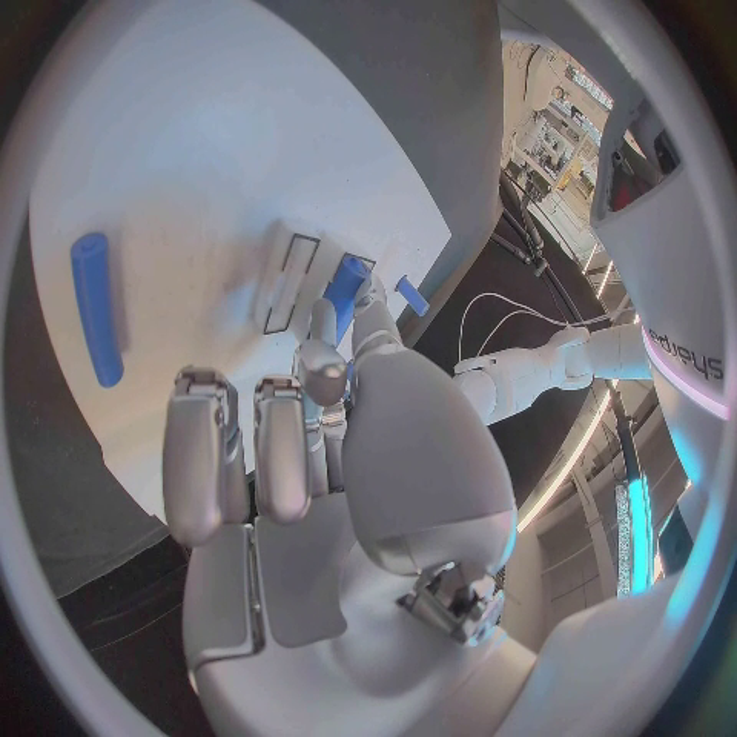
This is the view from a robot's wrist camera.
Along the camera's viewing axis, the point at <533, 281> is 0.527 m out.
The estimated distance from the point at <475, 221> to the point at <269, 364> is 0.407 m.
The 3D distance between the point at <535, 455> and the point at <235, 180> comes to 1.318 m.
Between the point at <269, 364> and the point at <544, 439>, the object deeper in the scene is the point at <544, 439>.
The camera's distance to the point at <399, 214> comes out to 0.156 m.
